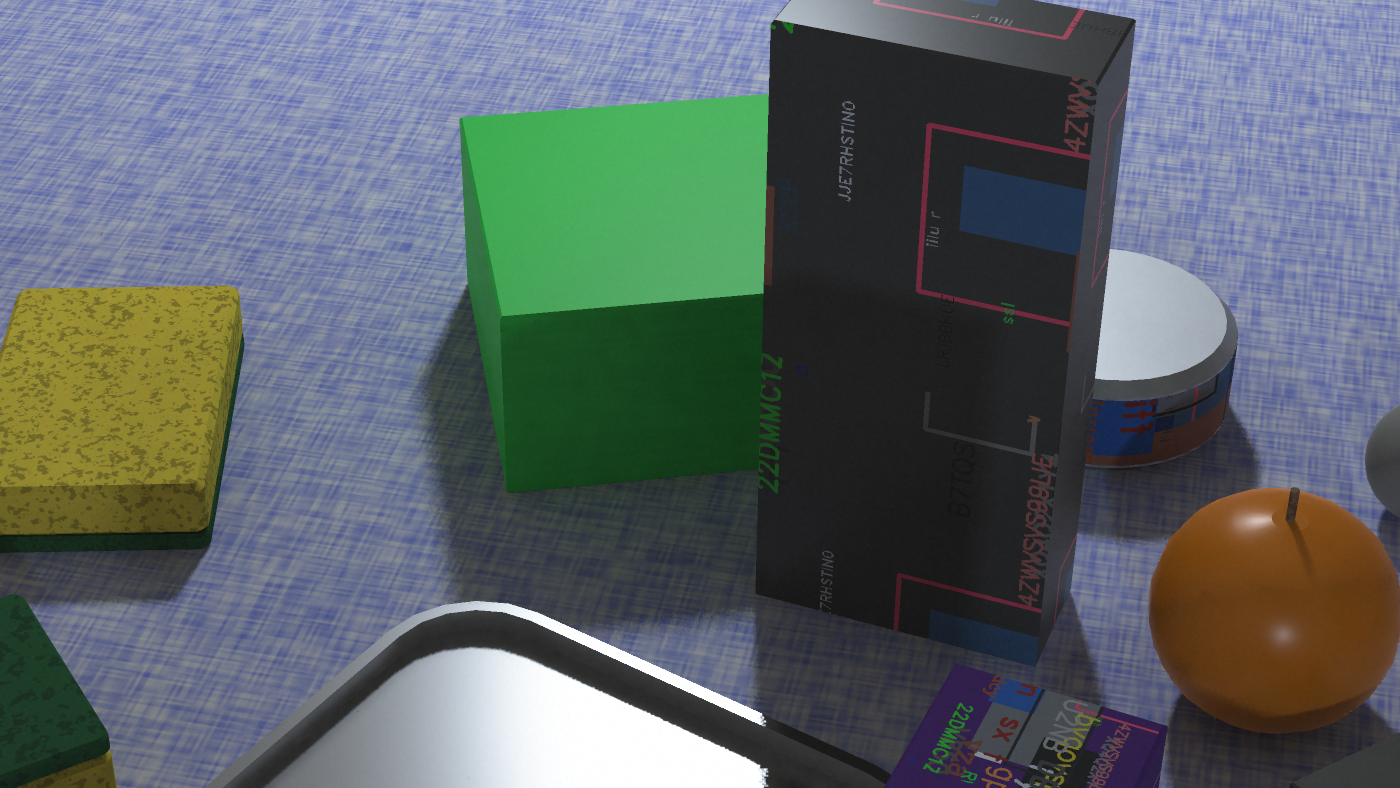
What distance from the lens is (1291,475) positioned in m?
0.852

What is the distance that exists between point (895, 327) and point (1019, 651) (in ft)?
0.361

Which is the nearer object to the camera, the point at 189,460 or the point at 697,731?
the point at 697,731

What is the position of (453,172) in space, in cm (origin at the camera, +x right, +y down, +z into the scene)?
(-9.2, -8.2, 100.1)

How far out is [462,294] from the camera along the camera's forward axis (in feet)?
3.062

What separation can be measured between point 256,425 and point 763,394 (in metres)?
0.196

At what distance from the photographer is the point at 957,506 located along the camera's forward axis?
754mm

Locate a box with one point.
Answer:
(934, 308)

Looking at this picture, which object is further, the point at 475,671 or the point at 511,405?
the point at 511,405

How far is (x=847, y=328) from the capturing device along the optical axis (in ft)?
2.410

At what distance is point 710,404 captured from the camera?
83.4 centimetres

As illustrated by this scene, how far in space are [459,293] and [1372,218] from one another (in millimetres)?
333

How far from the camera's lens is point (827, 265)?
726 mm

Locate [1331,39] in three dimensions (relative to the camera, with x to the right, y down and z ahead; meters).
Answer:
(0.257, -0.144, 1.093)

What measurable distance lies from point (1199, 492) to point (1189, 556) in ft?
0.376

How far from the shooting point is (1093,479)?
85.0 centimetres

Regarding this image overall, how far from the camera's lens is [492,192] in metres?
0.861
